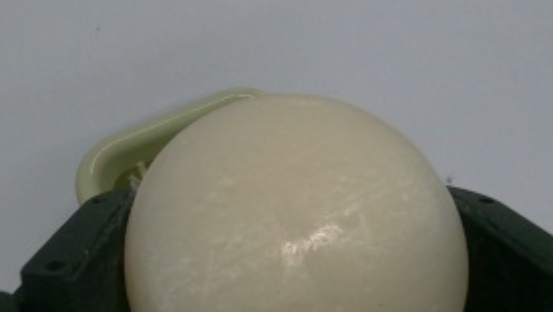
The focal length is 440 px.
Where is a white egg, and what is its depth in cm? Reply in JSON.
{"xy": [296, 250], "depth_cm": 7.3}
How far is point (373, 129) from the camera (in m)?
0.09
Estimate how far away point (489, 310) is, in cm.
8.1
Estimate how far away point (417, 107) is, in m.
0.21
